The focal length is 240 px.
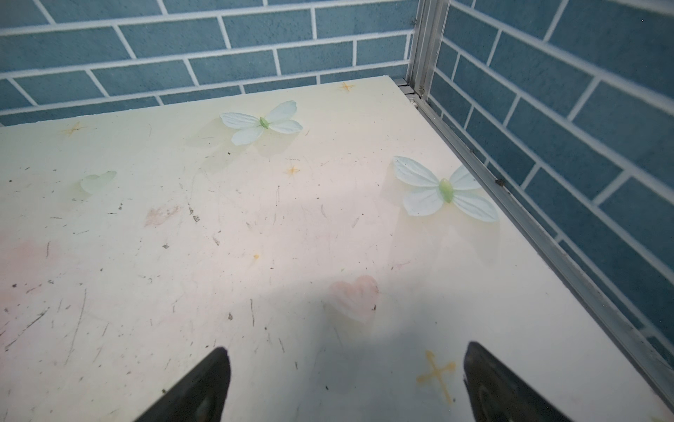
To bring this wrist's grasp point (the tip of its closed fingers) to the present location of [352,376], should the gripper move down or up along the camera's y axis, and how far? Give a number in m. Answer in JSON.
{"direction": "down", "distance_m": 0.039}

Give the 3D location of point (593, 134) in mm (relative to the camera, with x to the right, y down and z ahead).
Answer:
(221, -72, 209)

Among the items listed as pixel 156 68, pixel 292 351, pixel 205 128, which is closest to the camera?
pixel 292 351

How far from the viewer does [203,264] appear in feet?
0.64

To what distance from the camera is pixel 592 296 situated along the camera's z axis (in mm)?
215

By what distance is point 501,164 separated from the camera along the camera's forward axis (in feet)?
1.02

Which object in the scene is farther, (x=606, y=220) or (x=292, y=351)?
(x=606, y=220)

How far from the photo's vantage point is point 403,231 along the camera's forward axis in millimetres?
210

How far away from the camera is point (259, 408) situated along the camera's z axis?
0.14 metres

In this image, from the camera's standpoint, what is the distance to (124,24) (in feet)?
0.99

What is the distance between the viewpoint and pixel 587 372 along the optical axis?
0.479 ft

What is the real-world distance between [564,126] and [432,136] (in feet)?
0.40

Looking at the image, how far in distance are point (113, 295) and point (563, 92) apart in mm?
421

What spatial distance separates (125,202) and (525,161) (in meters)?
0.43

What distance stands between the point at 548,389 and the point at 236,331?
7.80 inches

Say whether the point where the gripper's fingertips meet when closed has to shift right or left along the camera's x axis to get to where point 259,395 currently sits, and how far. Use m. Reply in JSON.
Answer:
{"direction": "left", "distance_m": 0.048}

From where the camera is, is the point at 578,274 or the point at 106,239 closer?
the point at 106,239

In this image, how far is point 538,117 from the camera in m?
0.25

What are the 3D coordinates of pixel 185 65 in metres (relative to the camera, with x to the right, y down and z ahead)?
(-0.230, -0.213, 0.347)

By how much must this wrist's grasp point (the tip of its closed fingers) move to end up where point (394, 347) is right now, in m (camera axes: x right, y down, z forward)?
(0.035, 0.027, 0.061)

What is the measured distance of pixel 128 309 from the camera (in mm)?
173

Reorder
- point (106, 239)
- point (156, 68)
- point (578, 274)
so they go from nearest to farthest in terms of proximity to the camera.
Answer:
point (106, 239) < point (578, 274) < point (156, 68)

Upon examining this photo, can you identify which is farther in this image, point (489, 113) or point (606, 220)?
point (489, 113)

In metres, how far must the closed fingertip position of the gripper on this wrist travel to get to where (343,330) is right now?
0.07

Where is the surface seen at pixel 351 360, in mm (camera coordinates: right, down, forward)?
(5, 83, 151)

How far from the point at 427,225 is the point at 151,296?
0.23 meters

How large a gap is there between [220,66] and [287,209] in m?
0.28
